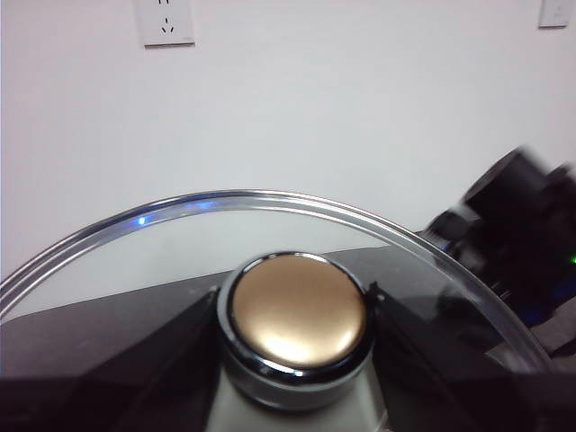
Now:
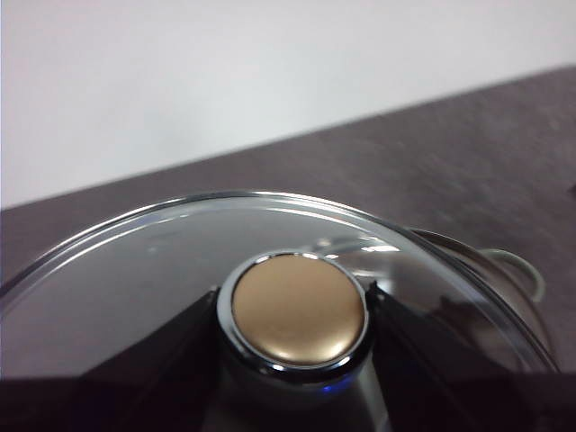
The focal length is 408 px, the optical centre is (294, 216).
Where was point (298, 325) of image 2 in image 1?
moved
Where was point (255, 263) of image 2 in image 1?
moved
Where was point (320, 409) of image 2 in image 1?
moved
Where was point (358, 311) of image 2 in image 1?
moved
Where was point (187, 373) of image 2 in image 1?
on the gripper
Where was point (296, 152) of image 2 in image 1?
hidden
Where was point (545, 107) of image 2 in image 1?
hidden
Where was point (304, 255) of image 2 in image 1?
moved
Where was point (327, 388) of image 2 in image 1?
moved
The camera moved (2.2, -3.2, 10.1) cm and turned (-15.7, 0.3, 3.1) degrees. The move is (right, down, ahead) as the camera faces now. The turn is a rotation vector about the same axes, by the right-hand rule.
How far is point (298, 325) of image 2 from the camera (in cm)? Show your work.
Same point in image 1: it moved, so can't triangulate
Depth by eye ≈ 10.4 cm
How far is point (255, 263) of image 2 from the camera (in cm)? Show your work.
Same point in image 1: it moved, so can't triangulate
Depth by eye ≈ 11.9 cm
